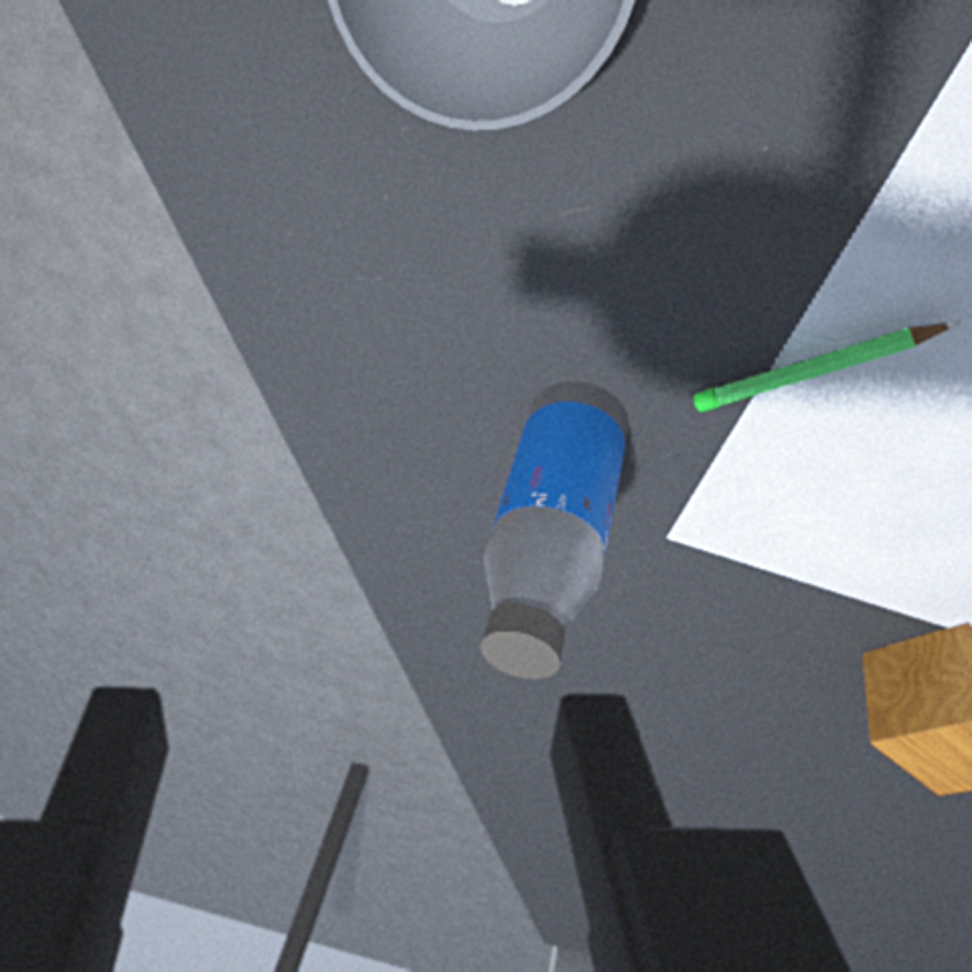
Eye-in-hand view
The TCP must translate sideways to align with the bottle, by 7.1 cm right.
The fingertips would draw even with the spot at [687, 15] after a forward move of 21.0 cm.
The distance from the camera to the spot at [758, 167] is 28.6 cm.
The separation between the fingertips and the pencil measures 27.6 cm.
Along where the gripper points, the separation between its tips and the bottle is 16.9 cm.
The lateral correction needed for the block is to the right.
